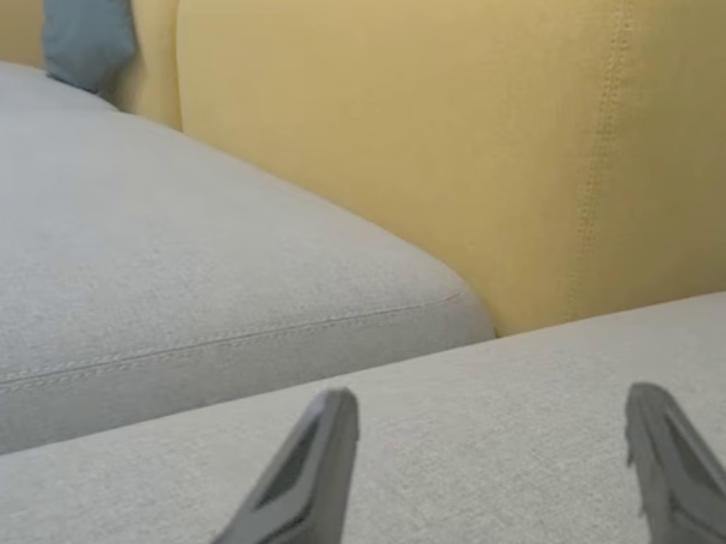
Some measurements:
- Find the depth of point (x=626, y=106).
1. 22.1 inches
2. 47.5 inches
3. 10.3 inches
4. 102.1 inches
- 1.
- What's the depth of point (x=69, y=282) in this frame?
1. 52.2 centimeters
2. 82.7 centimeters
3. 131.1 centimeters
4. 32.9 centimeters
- 1.
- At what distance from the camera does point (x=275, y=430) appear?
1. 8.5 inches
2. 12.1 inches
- 2.
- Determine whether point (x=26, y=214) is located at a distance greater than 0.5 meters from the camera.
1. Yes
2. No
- 1.
